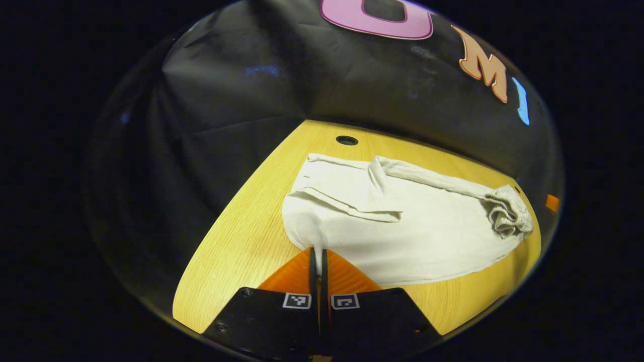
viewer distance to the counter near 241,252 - 14 cm
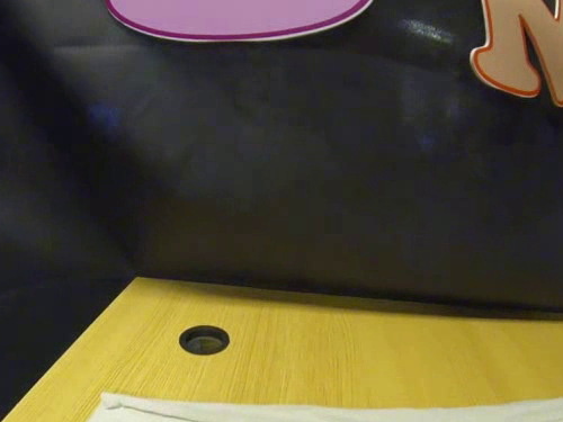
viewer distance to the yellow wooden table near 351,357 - 33 cm
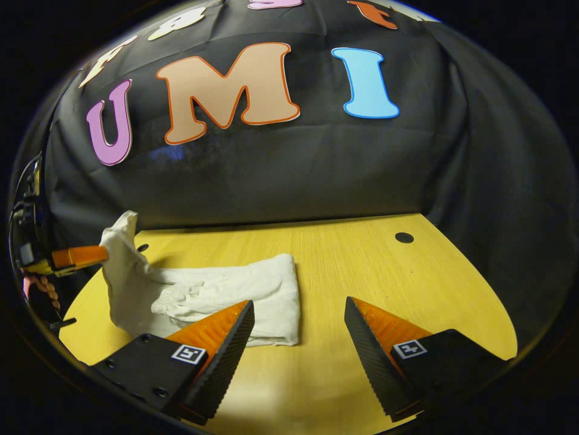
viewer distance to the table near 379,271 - 38 cm
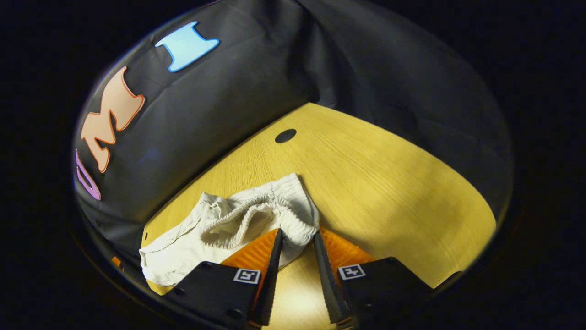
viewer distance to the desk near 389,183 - 15 cm
